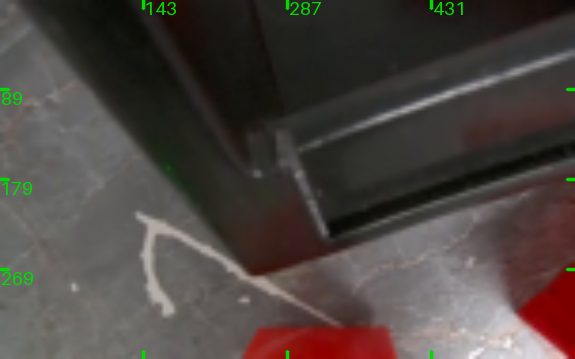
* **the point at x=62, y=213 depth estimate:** 111 mm
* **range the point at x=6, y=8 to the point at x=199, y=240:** 68 mm
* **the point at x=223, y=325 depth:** 105 mm
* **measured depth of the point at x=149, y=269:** 108 mm
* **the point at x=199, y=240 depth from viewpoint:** 106 mm
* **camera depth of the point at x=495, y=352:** 95 mm
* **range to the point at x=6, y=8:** 112 mm
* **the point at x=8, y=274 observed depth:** 113 mm
